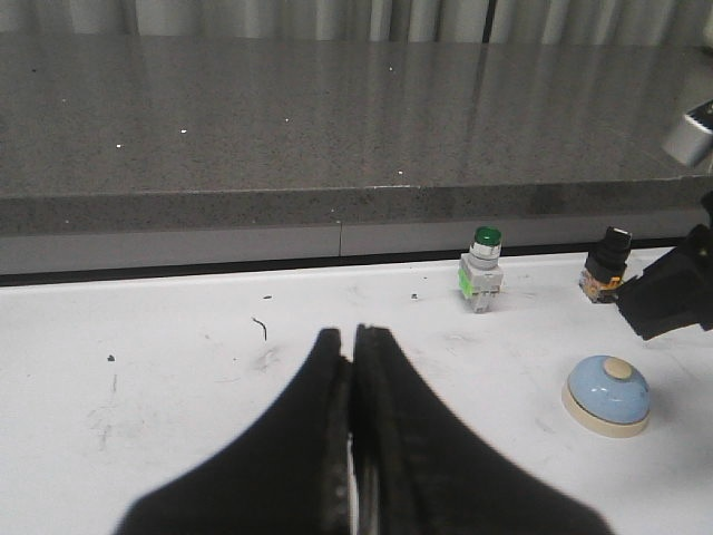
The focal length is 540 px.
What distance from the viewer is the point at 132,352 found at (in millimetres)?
459

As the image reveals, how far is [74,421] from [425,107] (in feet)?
1.82

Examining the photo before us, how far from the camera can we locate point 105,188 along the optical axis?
502 mm

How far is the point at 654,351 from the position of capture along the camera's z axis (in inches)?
19.50

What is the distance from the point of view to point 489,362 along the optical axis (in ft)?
1.55

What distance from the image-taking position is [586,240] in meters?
0.63

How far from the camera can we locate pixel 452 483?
0.214 ft

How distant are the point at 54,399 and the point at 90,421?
4.0 cm

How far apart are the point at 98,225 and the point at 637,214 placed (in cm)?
56.7

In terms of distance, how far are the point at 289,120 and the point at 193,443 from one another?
0.41 meters

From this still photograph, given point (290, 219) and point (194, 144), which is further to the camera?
point (194, 144)

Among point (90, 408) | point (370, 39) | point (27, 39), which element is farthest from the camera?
point (370, 39)

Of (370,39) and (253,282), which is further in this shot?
(370,39)

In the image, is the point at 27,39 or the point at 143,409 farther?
the point at 27,39

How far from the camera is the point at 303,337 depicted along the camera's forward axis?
48.7 centimetres

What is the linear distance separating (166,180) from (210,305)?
0.13m

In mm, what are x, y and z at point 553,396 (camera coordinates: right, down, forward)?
(158, 124, 444)

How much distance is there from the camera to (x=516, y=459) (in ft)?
1.28

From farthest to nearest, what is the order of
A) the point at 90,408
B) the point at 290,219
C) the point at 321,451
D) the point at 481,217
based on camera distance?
1. the point at 481,217
2. the point at 290,219
3. the point at 90,408
4. the point at 321,451

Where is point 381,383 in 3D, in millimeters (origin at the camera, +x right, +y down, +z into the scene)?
(4, 24, 93)

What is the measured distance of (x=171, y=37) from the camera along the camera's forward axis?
1.01 metres

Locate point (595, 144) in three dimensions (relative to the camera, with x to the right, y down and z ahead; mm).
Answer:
(287, -118, 663)

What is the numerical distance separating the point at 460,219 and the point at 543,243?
11.6 centimetres
